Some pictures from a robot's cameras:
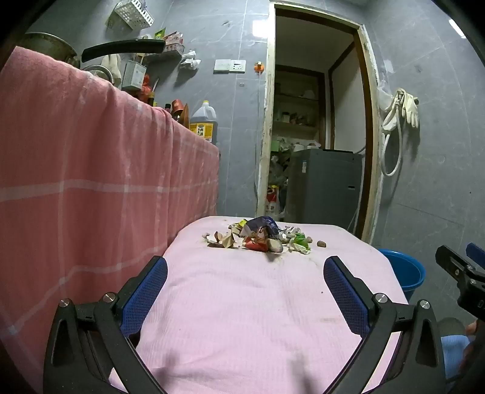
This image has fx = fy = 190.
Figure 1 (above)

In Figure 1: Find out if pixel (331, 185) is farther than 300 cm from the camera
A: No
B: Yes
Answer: A
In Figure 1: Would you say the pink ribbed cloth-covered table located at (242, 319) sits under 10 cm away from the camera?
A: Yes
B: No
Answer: B
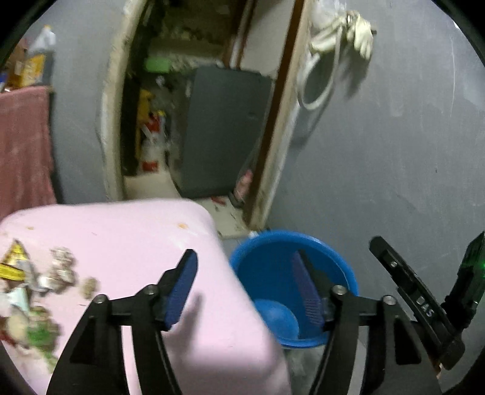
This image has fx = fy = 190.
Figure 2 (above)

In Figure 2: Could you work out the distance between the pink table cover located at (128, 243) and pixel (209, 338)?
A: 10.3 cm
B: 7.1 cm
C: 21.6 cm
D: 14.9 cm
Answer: D
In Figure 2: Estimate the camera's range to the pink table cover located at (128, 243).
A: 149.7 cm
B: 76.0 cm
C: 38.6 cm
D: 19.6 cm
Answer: D
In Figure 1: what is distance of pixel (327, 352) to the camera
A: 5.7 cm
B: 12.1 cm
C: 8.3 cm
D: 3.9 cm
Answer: B
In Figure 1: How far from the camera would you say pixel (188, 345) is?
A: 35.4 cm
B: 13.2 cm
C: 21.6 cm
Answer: B
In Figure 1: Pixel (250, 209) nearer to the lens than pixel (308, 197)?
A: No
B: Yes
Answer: B
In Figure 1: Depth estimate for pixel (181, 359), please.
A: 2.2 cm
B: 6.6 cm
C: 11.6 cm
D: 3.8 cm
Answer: C
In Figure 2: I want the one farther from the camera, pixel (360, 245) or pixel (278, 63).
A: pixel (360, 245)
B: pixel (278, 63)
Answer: B
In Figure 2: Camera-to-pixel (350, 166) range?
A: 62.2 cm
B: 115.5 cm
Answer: A
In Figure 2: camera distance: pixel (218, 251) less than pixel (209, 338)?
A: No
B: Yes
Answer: A
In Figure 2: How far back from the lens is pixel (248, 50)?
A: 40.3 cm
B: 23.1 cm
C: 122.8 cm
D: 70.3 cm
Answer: C
